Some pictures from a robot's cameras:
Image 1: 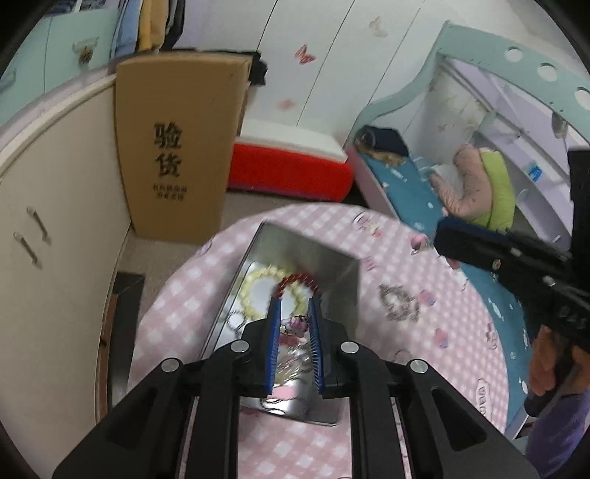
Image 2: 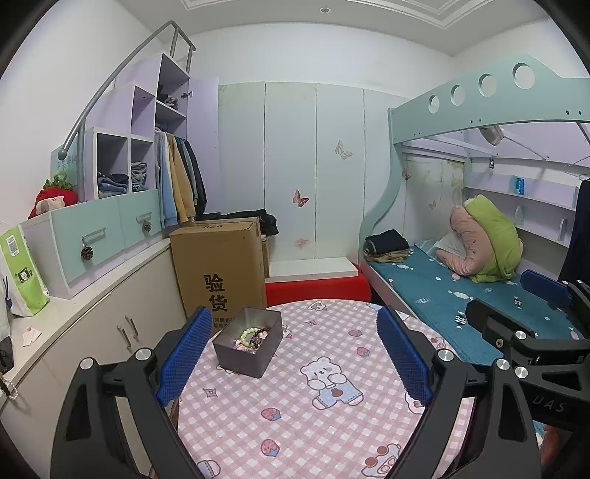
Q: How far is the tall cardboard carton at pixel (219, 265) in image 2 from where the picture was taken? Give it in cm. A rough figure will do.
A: approximately 108 centimetres
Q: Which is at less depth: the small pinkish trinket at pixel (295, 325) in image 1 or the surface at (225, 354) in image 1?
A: the surface at (225, 354) in image 1
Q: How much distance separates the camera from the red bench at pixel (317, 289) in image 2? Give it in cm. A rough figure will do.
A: approximately 156 centimetres
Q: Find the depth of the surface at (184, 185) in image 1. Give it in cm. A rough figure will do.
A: approximately 79 centimetres
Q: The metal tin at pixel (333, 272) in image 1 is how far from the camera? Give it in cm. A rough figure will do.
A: approximately 22 centimetres
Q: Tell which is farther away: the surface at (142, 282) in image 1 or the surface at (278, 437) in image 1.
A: the surface at (142, 282) in image 1
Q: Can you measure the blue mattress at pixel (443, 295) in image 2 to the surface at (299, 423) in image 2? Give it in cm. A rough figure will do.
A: approximately 119 centimetres
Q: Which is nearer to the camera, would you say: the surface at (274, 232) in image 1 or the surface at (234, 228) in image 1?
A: the surface at (274, 232) in image 1
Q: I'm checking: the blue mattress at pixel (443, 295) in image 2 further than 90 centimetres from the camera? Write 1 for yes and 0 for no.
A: 1
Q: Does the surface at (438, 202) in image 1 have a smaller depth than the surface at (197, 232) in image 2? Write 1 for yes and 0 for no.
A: 0
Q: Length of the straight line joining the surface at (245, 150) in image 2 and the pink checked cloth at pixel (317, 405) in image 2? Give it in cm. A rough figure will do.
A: approximately 169 centimetres
